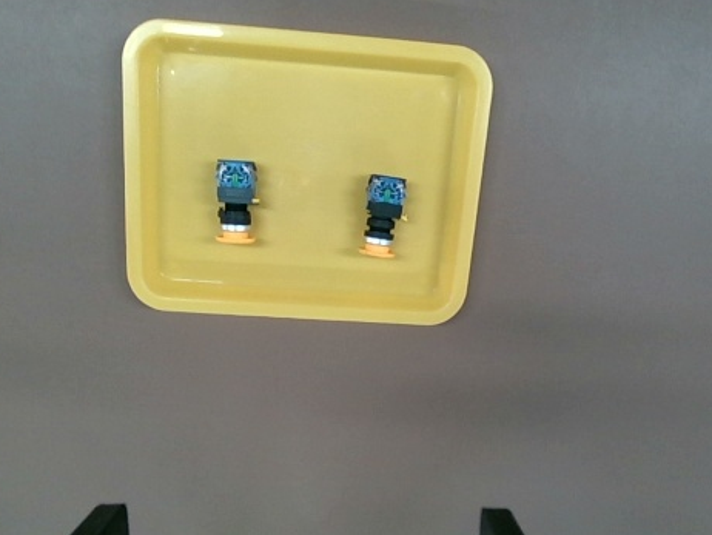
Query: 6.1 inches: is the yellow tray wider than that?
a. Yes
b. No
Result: a
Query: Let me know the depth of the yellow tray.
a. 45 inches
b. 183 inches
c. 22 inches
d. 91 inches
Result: c
